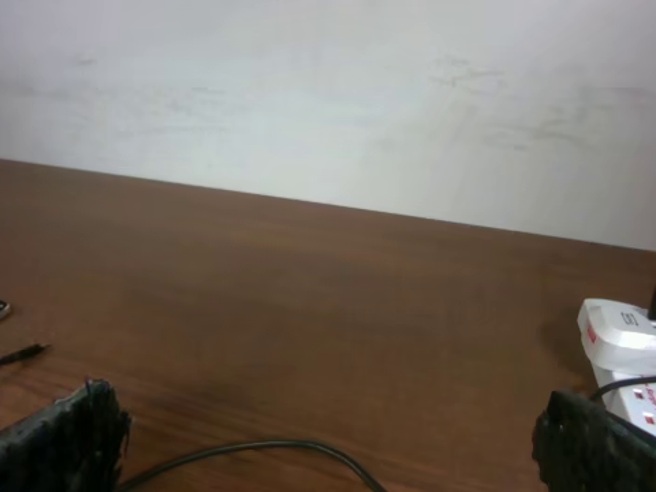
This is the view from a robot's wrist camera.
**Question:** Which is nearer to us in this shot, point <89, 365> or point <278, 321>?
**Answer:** Point <89, 365>

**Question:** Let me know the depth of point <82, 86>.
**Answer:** 672 mm

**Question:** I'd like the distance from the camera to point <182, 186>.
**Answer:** 699 mm

